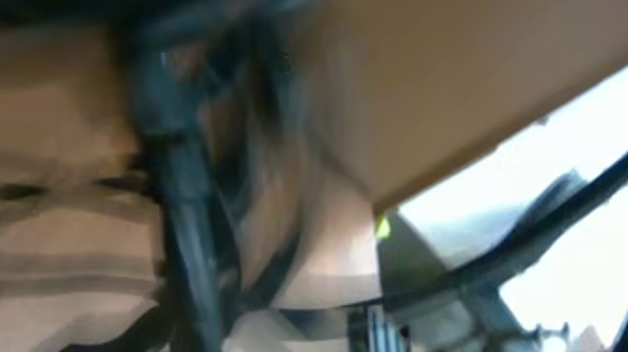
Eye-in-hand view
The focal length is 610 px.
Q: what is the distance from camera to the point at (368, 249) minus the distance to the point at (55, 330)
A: ~19.1 inches
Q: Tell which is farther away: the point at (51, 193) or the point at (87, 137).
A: The point at (87, 137)
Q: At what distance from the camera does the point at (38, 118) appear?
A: ~15.8 inches
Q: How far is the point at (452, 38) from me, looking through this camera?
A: ~34.2 inches
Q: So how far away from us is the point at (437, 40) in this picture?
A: ~34.3 inches
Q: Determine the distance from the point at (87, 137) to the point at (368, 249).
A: ~17.6 inches
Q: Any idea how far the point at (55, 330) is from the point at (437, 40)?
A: ~27.2 inches
